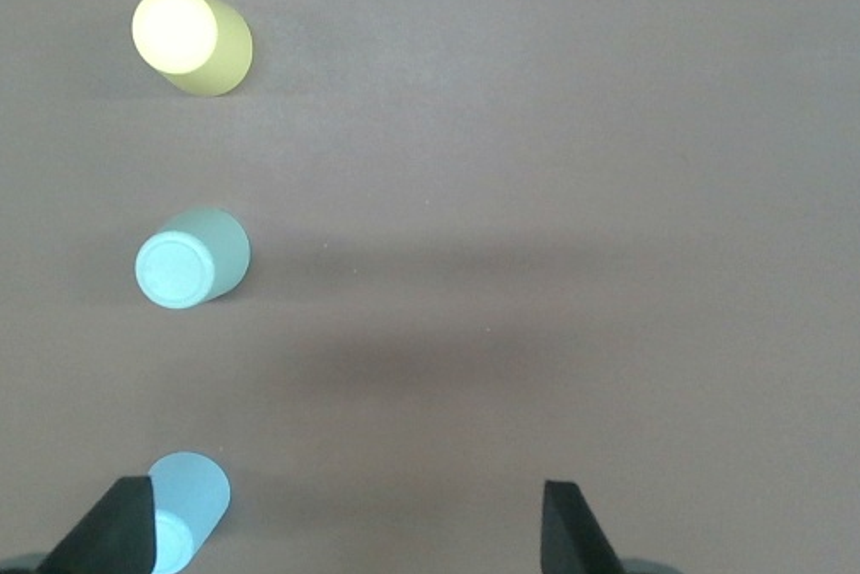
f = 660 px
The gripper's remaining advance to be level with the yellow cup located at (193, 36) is 30 centimetres.
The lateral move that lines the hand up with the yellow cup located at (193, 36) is 12 centimetres to the left.
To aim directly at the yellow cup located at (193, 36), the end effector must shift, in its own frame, up.
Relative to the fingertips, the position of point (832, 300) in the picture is higher.
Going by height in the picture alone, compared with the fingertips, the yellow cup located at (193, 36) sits higher.
